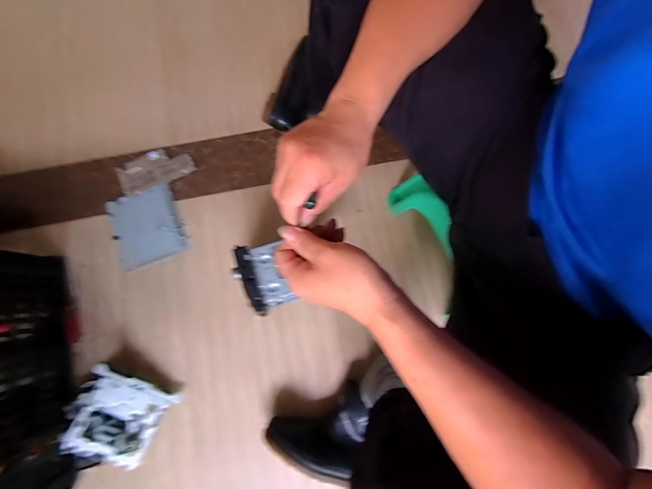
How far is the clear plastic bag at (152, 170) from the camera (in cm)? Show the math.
Edge pixels: (118, 181), (192, 157)
Physical span ≈ 19.7 cm
Apparent span = √((192 - 118)² + (181 - 157)²) = 78 px
Focal length ≈ 320 px
Depth = focal length × physical span / apparent span = 320 × 19.7 / 78 = 80.8 cm
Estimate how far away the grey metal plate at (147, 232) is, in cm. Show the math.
Edge pixels: (122, 195), (145, 265)
Physical span ≈ 18.0 cm
Apparent span = √((145 - 122)² + (265 - 195)²) = 74 px
Depth = focal length × physical span / apparent span = 320 × 18.0 / 74 = 77.8 cm
